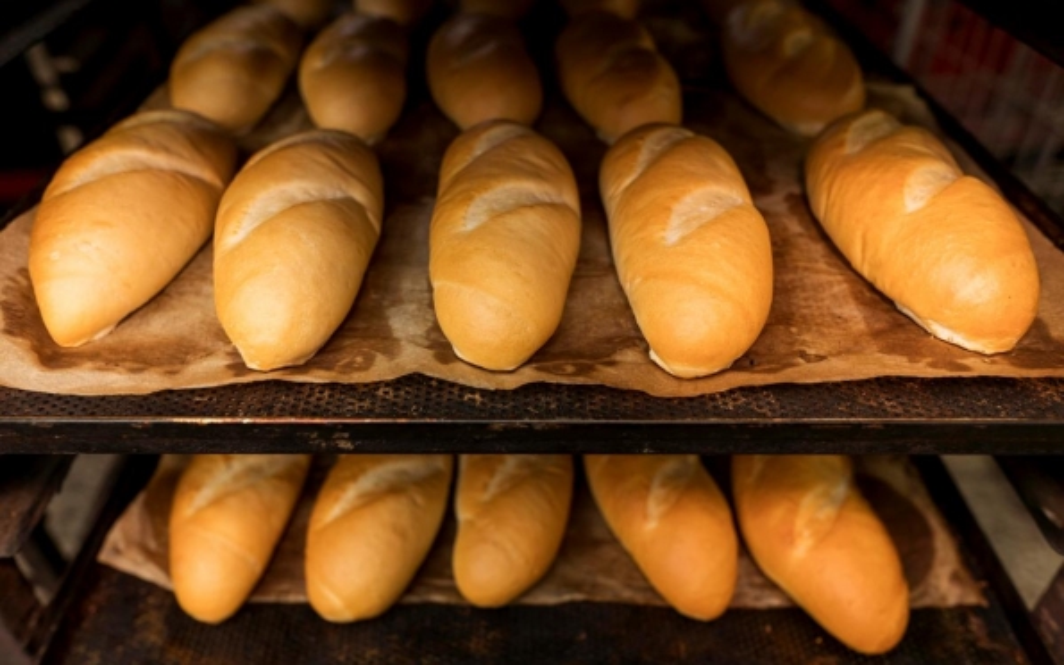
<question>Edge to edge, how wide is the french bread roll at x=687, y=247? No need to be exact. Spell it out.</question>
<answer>Eight centimetres</answer>
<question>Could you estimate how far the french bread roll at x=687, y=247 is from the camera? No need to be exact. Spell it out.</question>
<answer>Fifty centimetres</answer>
